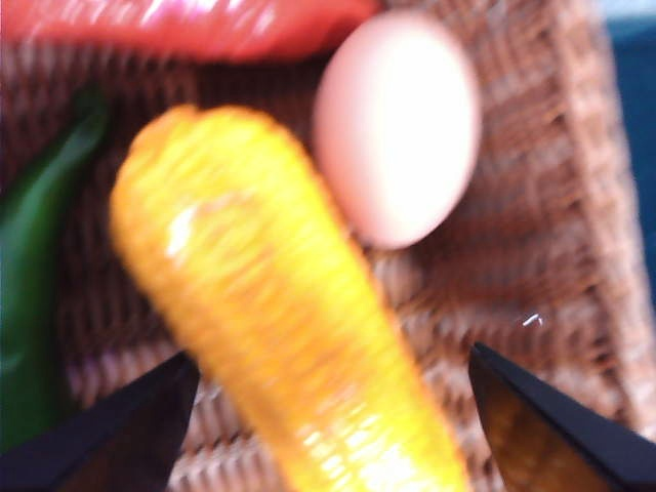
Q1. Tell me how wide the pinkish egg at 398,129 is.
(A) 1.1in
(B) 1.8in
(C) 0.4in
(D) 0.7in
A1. (B)

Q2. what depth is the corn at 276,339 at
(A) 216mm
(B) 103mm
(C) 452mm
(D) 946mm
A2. (B)

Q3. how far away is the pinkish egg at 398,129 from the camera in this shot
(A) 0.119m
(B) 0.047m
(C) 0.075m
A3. (A)

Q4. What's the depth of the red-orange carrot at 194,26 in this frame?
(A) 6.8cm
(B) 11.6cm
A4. (B)

